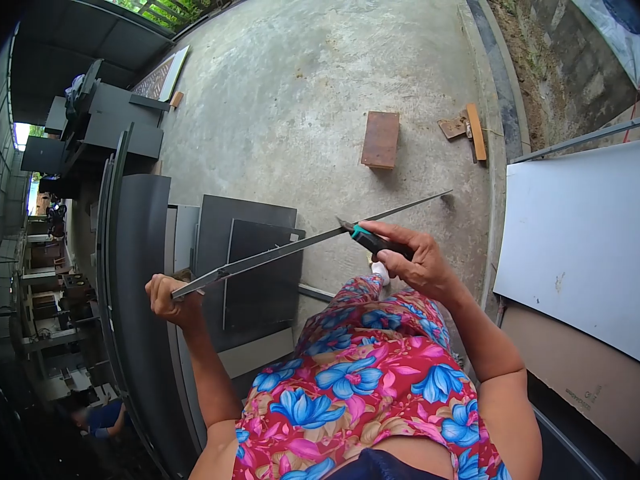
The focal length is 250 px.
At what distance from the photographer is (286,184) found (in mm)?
1428

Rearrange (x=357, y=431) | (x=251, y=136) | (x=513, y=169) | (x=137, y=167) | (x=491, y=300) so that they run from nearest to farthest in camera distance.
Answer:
(x=357, y=431), (x=513, y=169), (x=491, y=300), (x=251, y=136), (x=137, y=167)

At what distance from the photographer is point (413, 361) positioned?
0.239 metres

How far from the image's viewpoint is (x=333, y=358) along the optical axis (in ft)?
0.895

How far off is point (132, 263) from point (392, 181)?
1.216 m

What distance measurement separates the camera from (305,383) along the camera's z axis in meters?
0.236

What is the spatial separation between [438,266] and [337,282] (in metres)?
1.121

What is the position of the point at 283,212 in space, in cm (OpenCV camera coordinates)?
(-20.0, -15.0, 133.2)

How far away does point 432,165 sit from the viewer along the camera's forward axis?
111.5cm

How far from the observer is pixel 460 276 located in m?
1.077

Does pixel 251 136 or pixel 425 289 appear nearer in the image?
pixel 425 289

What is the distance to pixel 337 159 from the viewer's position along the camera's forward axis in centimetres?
129.9

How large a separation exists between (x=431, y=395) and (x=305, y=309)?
1.214 m

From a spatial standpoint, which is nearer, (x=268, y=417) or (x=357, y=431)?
(x=357, y=431)

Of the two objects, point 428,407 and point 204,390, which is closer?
point 428,407

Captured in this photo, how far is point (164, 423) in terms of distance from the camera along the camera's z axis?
2.389ft

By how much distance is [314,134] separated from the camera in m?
1.334

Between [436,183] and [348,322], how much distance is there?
98.6 cm

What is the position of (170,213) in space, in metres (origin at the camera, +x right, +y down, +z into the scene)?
(-0.559, -0.099, 0.799)

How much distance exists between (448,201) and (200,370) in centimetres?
120.0

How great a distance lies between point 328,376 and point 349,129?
128.3cm

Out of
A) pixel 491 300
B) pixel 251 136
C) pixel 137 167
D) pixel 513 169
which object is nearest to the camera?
pixel 513 169

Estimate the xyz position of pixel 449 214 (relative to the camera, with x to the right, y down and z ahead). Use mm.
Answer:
(635, -125, 1094)
